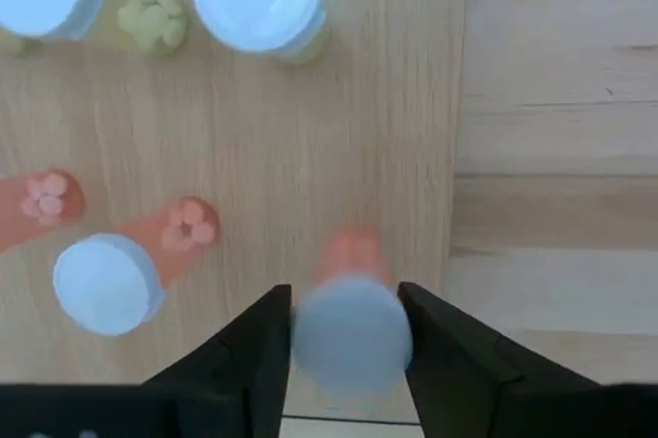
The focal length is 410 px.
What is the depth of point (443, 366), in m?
0.075
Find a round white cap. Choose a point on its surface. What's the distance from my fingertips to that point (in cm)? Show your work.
Where the fingertips would meet: at (344, 302), depth: about 10.9 cm
Round white cap: at (350, 324), depth: about 8.7 cm
Ahead = object depth - fingertip depth = 8.7 - 10.9 = -2.2 cm
Right of the fingertips: about -0.1 cm
Down from the fingertips: about 0.1 cm
Straight-line distance = sqrt(ahead^2 + right^2 + down^2) = sqrt((-2.2)^2 + (-0.1)^2 + 0.1^2) = 2.2 cm
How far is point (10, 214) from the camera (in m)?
0.137
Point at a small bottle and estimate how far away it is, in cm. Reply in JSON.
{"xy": [117, 269], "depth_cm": 9.8}
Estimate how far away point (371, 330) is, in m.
0.087
